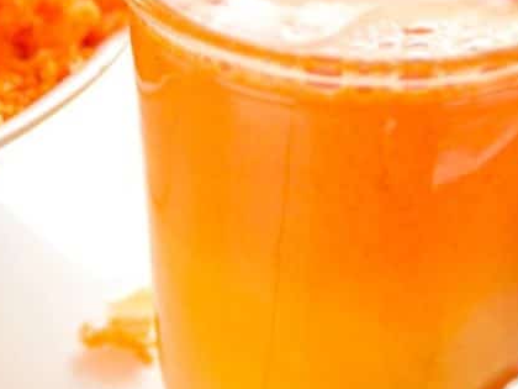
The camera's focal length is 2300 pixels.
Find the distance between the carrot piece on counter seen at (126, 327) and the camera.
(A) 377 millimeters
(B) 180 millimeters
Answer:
(A)
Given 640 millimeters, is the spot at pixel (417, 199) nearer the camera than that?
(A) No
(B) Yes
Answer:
(B)
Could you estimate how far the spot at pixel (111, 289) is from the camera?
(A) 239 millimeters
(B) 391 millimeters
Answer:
(B)
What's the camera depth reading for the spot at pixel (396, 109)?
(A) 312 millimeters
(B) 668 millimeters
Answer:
(A)
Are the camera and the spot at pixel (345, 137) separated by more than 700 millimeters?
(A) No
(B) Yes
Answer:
(A)
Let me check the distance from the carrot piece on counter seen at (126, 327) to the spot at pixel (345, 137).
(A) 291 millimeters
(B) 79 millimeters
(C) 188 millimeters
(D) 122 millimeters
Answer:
(B)
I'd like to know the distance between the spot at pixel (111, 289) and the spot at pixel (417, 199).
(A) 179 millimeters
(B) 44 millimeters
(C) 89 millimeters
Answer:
(C)
